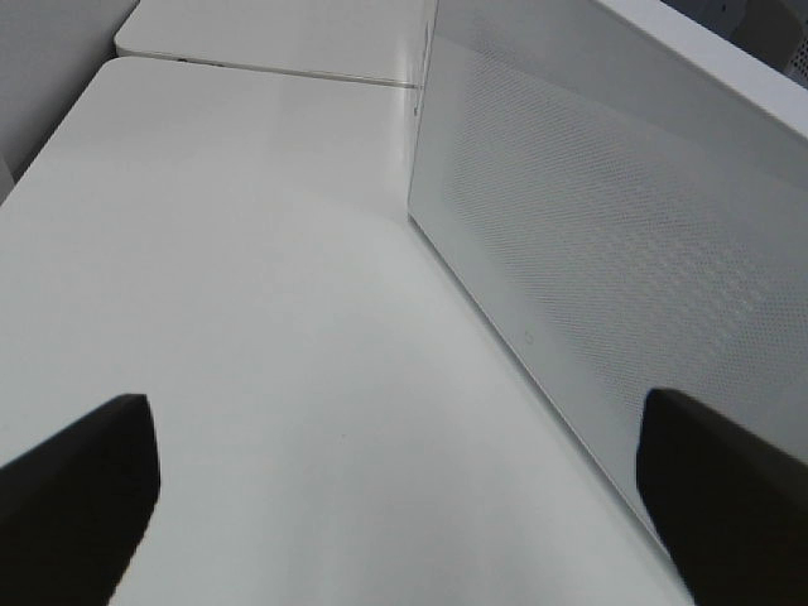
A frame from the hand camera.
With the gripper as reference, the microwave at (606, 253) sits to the right.
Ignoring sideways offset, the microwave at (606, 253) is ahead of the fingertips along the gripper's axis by 20.3 cm.
